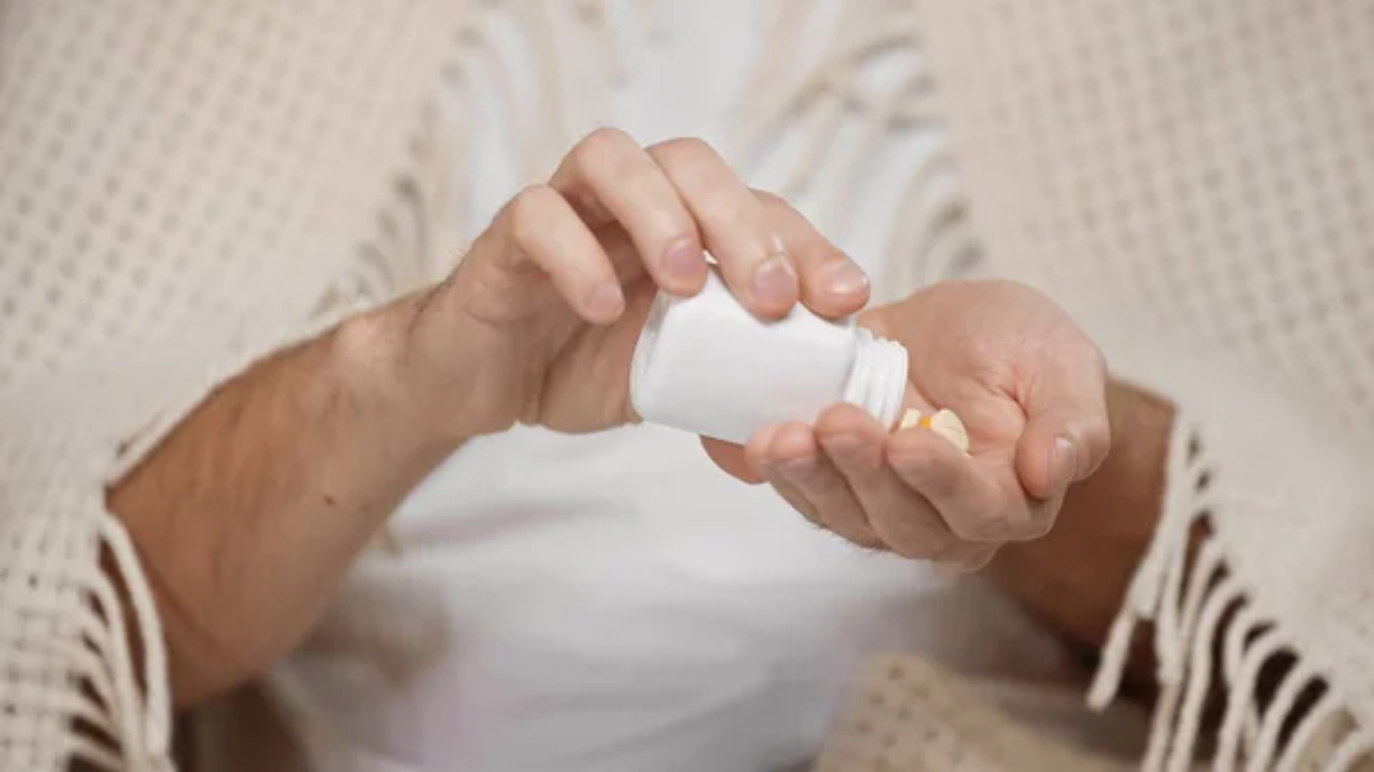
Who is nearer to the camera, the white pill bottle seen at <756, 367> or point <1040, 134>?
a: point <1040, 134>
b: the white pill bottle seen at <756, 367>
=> b
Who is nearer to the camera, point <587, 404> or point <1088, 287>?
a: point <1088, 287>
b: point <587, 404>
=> b
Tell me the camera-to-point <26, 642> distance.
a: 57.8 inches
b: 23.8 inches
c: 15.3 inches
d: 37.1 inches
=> d
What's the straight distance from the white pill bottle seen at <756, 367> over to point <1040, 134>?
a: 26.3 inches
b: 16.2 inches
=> b
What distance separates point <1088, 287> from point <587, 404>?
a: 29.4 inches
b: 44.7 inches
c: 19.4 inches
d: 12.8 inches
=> d
